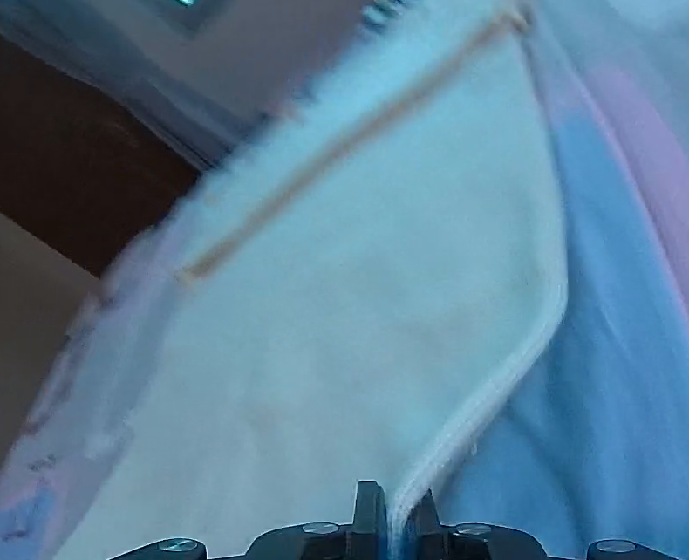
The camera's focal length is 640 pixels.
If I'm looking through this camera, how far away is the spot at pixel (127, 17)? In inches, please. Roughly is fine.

85 in.

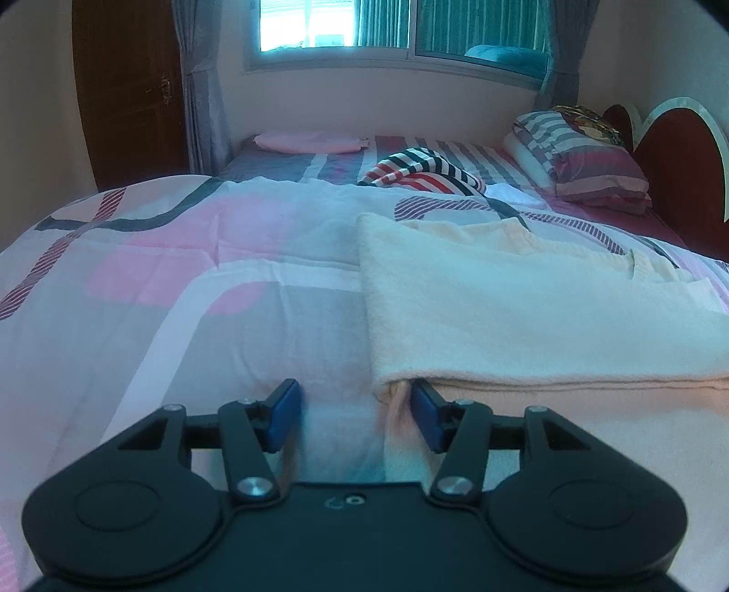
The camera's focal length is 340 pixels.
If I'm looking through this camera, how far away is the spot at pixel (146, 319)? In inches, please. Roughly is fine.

6 in.

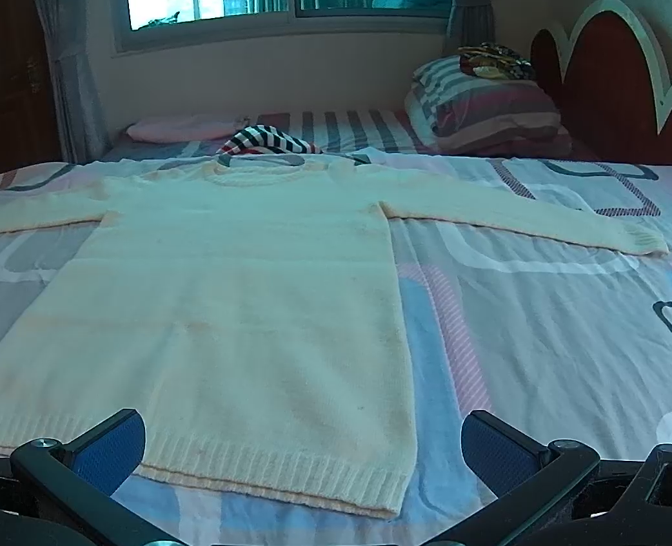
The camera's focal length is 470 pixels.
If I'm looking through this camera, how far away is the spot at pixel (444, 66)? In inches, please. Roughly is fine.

71 in.

